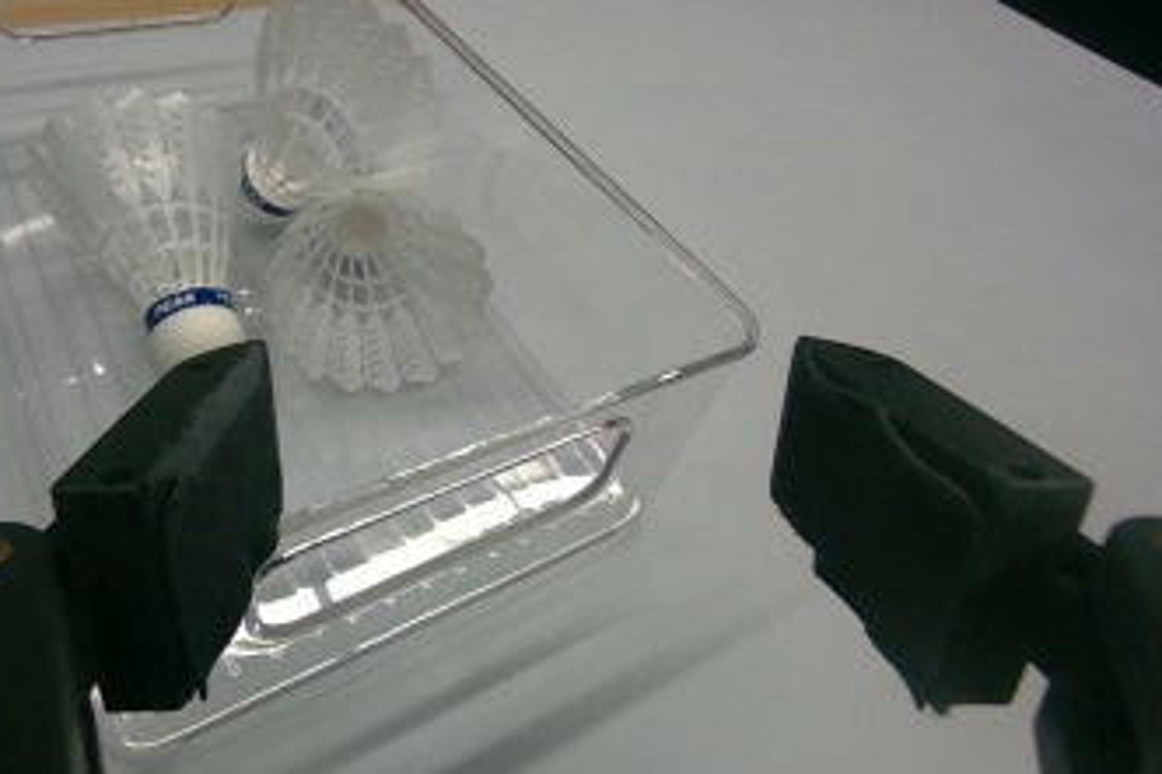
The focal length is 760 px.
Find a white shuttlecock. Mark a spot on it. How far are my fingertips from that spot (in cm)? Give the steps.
Where the fingertips would meet: at (509, 387), depth ≈ 10.8 cm
White shuttlecock: at (379, 285), depth ≈ 25.8 cm
Forward = object depth − fingertip depth = 25.8 − 10.8 = 15.0 cm
Right of the fingertips ≈ -3.7 cm
Down from the fingertips ≈ -4.1 cm
Total distance = √(forward² + right² + down²) = √(15.0² + (-3.7)² + (-4.1)²) = 16.0 cm
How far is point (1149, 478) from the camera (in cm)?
27.2
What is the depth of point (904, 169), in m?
0.394
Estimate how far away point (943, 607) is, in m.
0.078
